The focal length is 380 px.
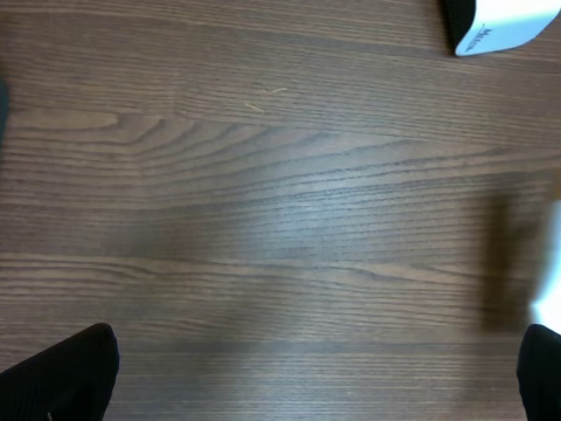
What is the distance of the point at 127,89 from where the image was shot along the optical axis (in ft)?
1.115

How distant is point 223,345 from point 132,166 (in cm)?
17.2

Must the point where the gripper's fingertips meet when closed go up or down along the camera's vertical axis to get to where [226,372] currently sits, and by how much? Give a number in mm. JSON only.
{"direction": "down", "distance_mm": 106}

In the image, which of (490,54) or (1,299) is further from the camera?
(490,54)

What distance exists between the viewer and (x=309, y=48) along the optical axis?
1.162 ft

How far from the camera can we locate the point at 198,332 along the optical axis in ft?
1.087

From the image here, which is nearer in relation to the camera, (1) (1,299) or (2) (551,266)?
(1) (1,299)

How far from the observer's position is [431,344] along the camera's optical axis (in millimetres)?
345

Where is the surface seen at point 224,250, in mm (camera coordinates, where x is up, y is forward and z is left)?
(-35, 337, 48)

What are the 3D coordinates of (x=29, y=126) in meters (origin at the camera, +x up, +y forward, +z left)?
(0.069, 0.332, 0.207)

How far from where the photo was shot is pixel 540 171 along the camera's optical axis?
0.365 m

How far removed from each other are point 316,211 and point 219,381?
170 mm

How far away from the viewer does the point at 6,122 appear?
331 mm

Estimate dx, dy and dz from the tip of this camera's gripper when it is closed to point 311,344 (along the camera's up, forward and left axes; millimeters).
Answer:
(-86, 243, -21)

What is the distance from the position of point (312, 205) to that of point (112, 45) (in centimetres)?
22.3

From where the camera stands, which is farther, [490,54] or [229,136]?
[490,54]

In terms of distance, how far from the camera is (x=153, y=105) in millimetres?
340

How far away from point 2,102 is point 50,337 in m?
0.196

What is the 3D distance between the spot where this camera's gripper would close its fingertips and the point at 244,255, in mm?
246

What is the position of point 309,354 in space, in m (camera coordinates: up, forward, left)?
(-0.129, 0.337, -0.026)

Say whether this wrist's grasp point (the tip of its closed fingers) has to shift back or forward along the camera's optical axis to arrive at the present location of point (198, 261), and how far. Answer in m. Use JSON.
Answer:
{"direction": "forward", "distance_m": 0.240}

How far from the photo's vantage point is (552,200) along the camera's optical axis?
365 mm

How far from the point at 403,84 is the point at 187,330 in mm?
301

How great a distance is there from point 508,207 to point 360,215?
0.155 meters

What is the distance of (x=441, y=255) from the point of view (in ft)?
1.153
